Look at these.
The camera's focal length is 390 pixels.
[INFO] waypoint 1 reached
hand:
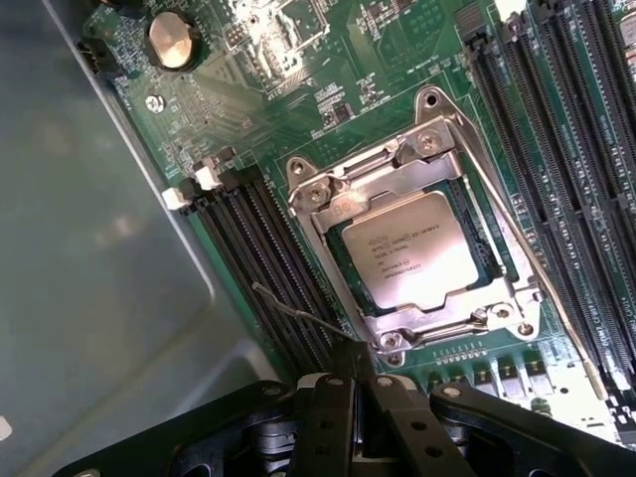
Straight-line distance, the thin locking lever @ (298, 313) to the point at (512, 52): 0.13 m.
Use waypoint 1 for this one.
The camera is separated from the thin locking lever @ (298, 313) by 0.18 m.
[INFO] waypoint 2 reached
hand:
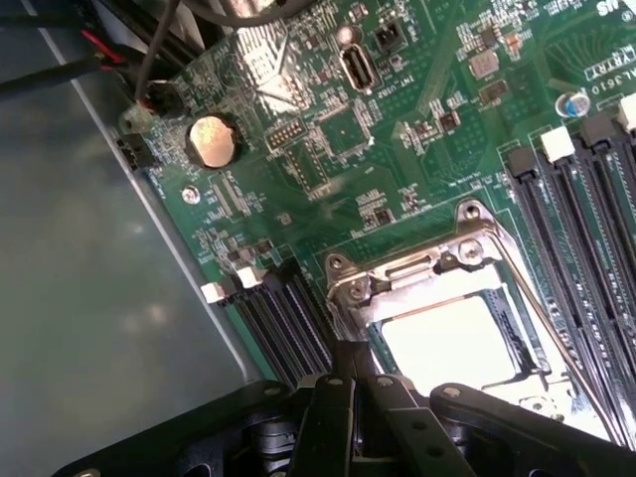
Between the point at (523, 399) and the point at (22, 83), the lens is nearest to the point at (22, 83).
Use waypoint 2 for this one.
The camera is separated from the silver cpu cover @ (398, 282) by 0.15 m.
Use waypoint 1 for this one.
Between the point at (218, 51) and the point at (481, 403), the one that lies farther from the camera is the point at (218, 51).
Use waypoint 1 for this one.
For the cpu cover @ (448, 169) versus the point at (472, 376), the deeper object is the point at (472, 376).
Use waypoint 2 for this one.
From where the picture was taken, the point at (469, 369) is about 0.15 m away.
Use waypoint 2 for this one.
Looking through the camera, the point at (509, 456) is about 0.09 m away.
